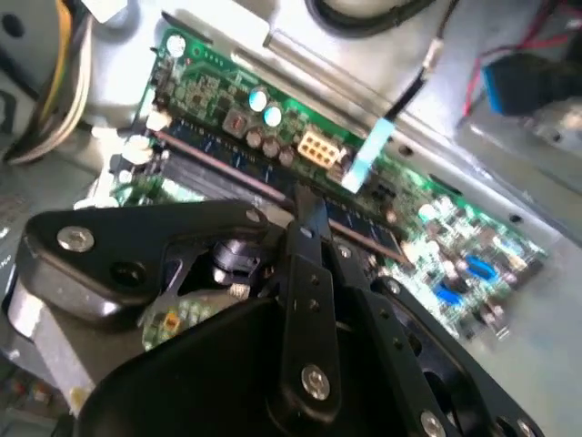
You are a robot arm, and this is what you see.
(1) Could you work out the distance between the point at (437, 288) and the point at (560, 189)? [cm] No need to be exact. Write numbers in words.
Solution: Twelve centimetres
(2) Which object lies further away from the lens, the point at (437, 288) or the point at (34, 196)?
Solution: The point at (437, 288)
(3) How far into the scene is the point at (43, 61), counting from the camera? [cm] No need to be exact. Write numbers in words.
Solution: Seventeen centimetres
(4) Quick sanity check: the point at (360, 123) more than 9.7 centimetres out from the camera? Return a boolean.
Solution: True
